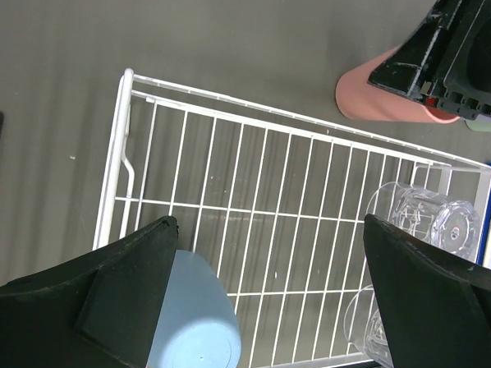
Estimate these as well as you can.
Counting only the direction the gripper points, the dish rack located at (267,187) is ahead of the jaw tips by 15 centimetres.
